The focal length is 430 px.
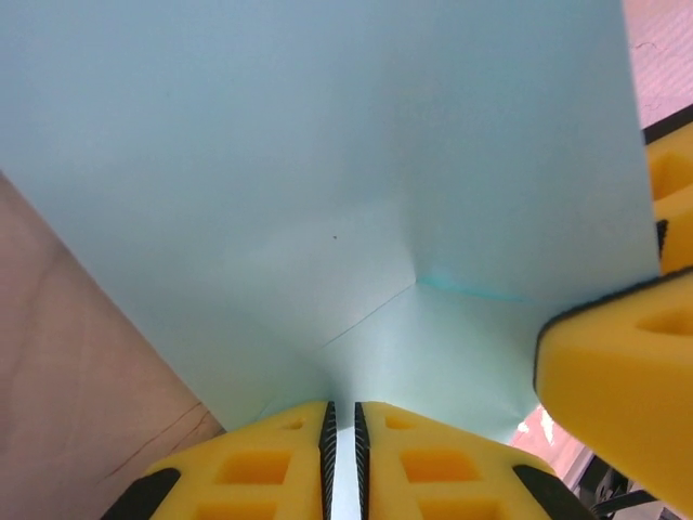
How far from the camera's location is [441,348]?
0.11 meters

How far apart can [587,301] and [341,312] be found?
47mm

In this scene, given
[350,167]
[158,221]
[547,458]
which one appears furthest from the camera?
[547,458]

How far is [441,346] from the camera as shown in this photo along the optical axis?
0.365 feet

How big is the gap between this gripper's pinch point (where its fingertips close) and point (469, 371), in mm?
45

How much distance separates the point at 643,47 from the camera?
15.3 cm

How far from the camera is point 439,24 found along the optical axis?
74mm

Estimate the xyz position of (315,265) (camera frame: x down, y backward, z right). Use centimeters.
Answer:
(0.1, -8.4, -0.5)

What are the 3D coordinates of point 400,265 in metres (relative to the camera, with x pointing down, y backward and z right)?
(0.001, -0.100, 0.014)

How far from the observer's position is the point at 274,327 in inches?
3.18

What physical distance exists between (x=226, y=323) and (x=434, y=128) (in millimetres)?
56

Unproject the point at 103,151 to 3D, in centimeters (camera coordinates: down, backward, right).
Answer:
(-1.4, -5.3, -3.0)

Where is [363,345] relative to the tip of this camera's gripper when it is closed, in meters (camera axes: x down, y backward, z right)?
(-0.016, -0.006, 0.005)

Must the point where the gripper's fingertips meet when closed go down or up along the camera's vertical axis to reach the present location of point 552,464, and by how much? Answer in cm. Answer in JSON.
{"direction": "down", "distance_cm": 7.4}

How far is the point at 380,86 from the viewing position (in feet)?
0.26

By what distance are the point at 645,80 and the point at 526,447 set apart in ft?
0.53

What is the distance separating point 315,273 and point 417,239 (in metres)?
0.03

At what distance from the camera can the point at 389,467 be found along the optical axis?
6.2cm

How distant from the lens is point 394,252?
0.10m

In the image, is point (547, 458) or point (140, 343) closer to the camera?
point (140, 343)

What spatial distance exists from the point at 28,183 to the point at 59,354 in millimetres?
24

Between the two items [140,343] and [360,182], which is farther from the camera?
[360,182]

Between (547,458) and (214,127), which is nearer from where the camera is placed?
(214,127)

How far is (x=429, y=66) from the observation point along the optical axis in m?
0.08

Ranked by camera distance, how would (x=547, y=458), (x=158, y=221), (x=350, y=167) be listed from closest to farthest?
(x=158, y=221) → (x=350, y=167) → (x=547, y=458)

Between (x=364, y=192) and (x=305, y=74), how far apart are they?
2.6 centimetres

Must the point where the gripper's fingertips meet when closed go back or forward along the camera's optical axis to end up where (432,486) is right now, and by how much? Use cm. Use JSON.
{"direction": "back", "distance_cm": 3.6}
